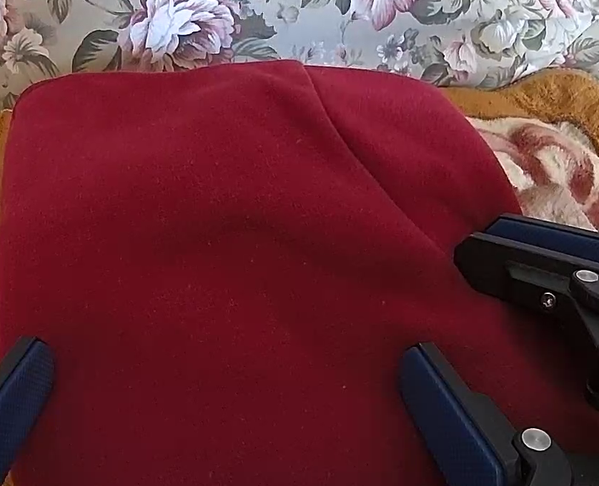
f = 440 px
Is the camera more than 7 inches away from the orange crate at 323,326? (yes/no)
I can't tell, because I don't see any orange crate.
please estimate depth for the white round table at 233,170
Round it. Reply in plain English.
I can't tell, because I don't see any white round table.
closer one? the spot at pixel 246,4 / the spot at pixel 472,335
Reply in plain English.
The spot at pixel 472,335 is the nearer one.
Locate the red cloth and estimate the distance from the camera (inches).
232,305, 5 inches
